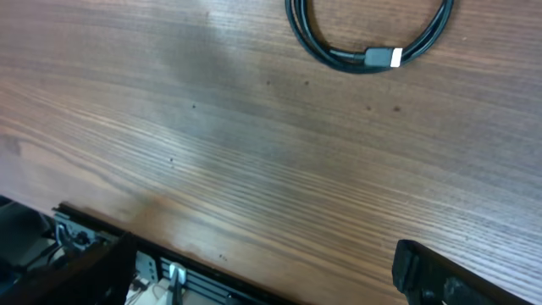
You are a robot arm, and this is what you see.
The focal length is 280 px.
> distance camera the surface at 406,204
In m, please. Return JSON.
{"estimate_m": 0.270}
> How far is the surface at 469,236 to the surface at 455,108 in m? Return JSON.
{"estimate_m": 0.131}
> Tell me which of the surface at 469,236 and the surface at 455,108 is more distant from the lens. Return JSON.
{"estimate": "surface at 469,236"}
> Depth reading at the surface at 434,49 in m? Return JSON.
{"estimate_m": 0.207}
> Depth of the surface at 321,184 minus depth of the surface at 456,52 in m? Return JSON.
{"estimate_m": 0.091}
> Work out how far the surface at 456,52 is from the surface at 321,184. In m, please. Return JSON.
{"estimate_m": 0.165}
